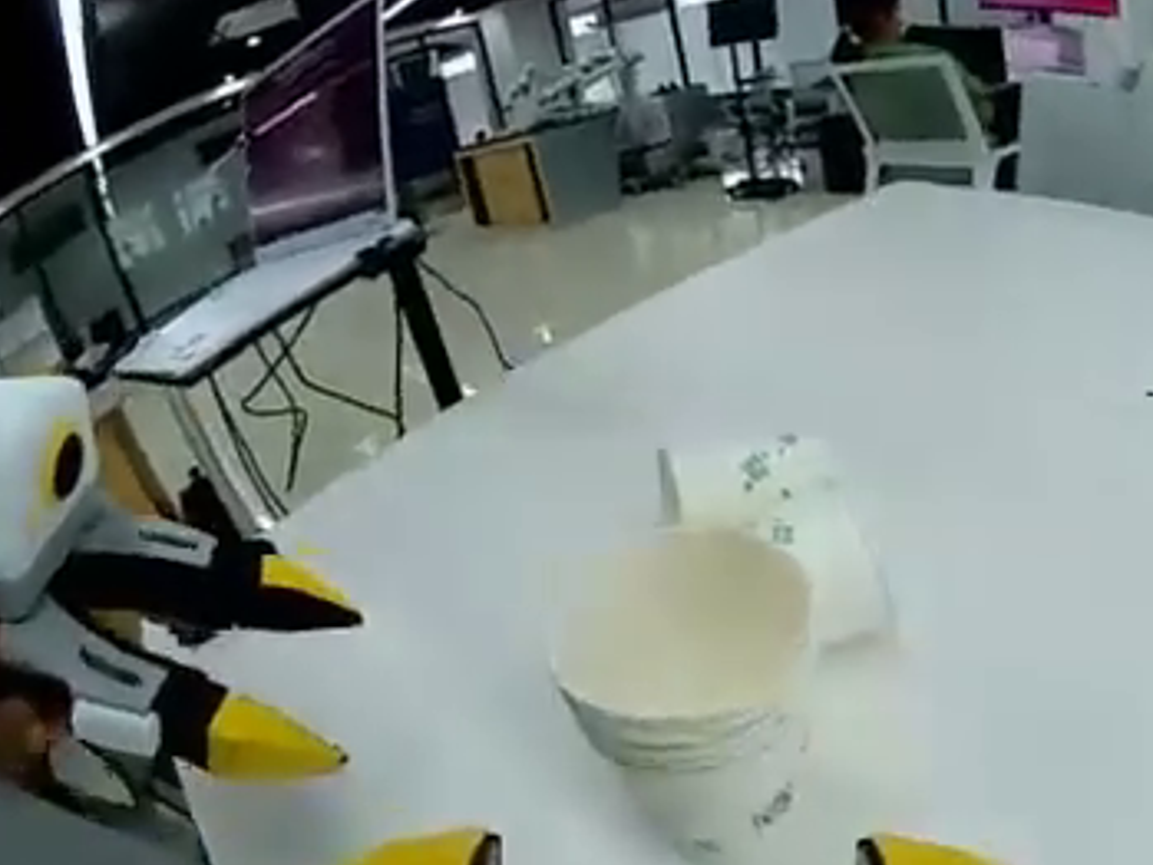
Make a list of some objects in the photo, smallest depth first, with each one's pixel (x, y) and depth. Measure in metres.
white paper cup: [685, 655], 0.184 m
white paper cup: [850, 602], 0.270 m
white paper cup: [718, 486], 0.322 m
gray mesh chair: [916, 117], 1.682 m

